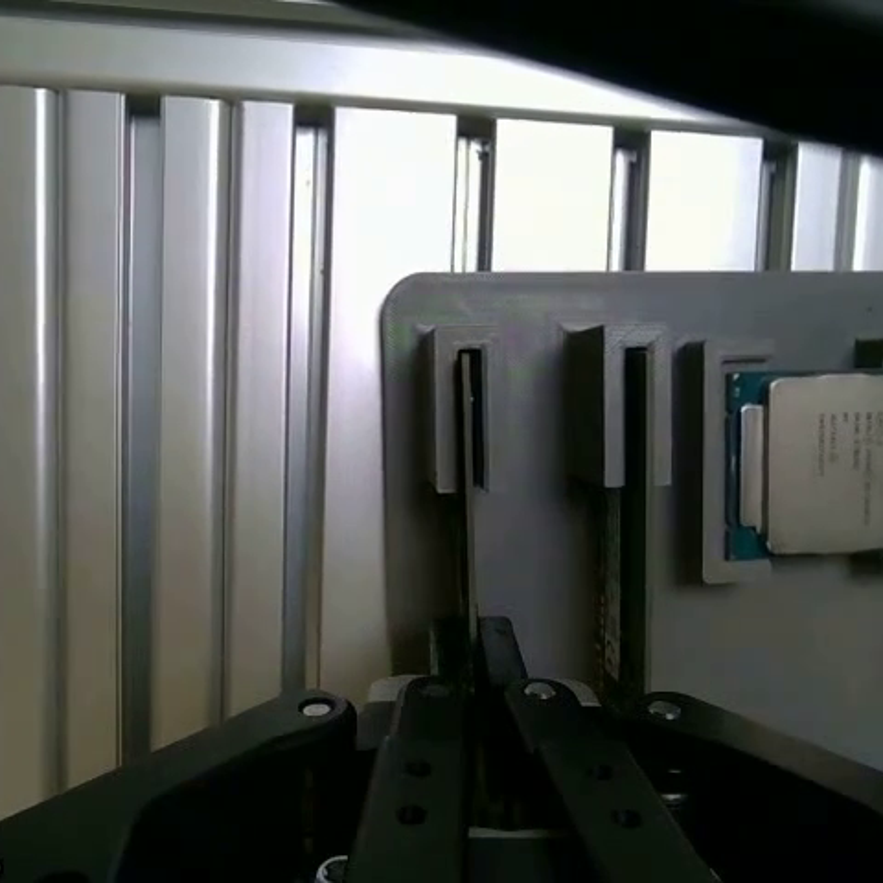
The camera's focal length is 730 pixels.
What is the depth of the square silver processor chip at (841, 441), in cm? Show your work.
Real span ~ 4.3 cm
Opposite edges: (841, 374), (841, 552)
Apparent span = 552 - 374 = 178 px
Distance = focal length * real span / apparent span = 730 * 4.3 / 178 = 17.6 cm
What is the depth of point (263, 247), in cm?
17.5
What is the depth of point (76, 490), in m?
0.174
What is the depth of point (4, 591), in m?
0.173
